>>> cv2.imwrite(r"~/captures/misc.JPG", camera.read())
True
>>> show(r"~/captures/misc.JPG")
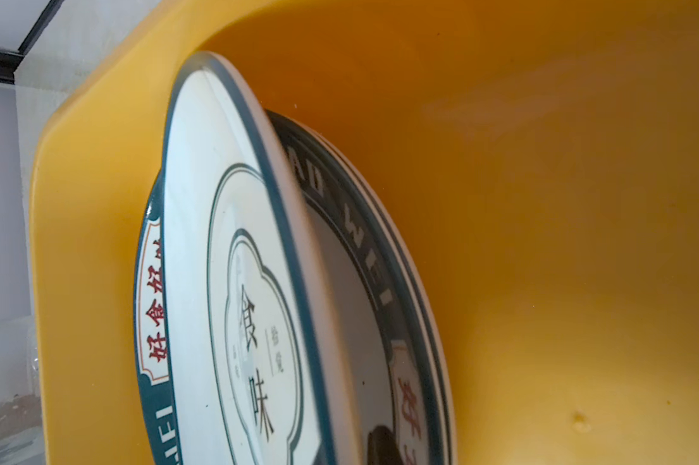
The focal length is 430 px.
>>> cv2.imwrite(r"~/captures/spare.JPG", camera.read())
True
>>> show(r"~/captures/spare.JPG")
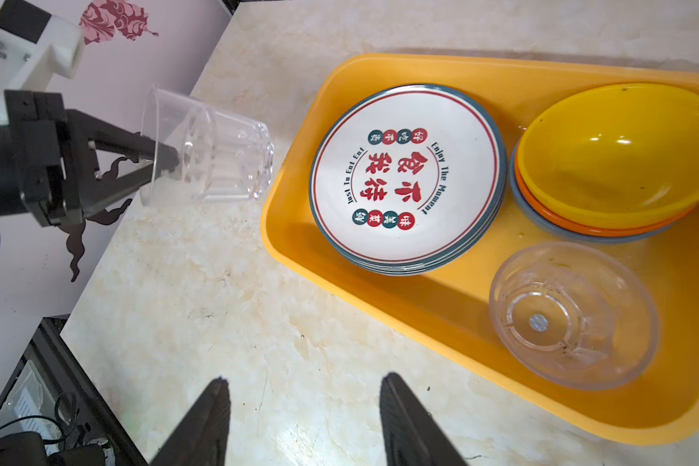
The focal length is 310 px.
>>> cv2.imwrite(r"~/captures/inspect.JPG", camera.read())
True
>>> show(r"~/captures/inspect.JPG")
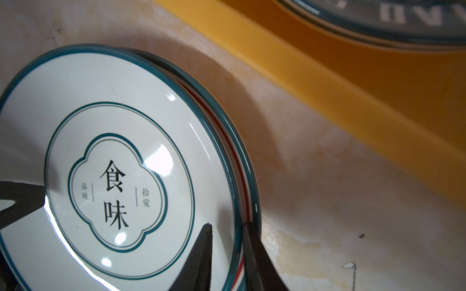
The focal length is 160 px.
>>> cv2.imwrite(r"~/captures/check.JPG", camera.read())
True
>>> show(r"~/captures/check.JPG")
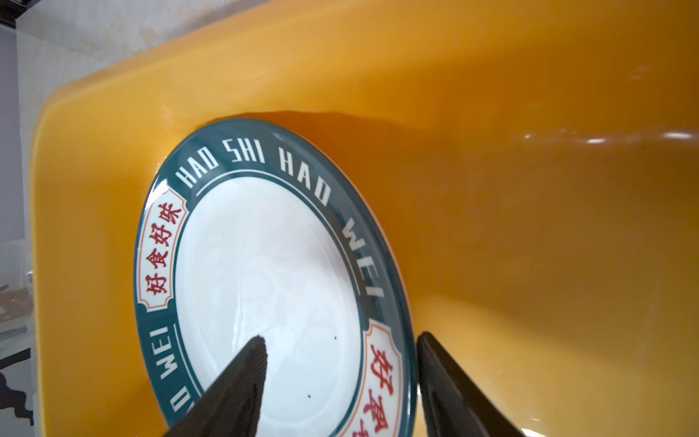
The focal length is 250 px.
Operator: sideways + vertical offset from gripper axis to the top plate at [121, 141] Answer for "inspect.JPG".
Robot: You'd go 7.5 cm left and 3.3 cm up.
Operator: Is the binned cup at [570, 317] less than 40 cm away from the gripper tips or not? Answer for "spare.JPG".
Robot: yes
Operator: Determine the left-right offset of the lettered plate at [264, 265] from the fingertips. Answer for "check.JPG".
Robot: Looks like 4.2 cm left.
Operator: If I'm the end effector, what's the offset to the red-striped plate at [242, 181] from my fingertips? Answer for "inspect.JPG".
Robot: Looks like 1.0 cm right, 2.7 cm up and 0.9 cm forward.
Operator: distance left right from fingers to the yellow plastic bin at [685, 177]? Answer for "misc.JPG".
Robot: Roughly 7.7 cm right for the yellow plastic bin at [685, 177].
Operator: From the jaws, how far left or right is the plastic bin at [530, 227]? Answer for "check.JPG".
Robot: Roughly 7.7 cm right.
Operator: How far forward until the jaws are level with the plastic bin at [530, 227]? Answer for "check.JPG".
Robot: Around 2.1 cm to go.
